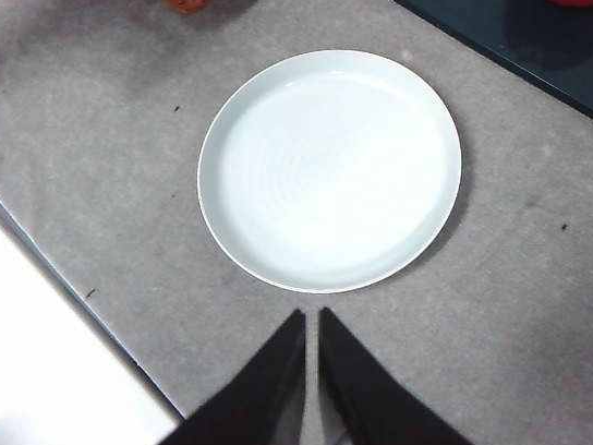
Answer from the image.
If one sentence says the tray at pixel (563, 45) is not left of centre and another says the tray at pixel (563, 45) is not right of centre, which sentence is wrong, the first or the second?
the second

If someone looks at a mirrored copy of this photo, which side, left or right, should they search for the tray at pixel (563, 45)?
left

